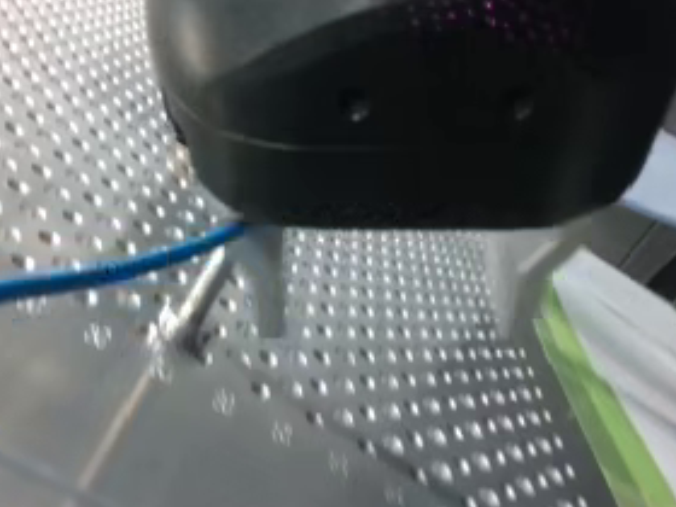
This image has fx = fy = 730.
Question: the depth at the point at (339,411)?
Answer: 24.6 centimetres from the camera.

Question: Are the camera and the point at (621,421) separated by more than 87 centimetres? (yes/no)
Answer: no

Question: For this image, determine the depth of the point at (56,319).
Answer: The point at (56,319) sits about 20.3 centimetres away.

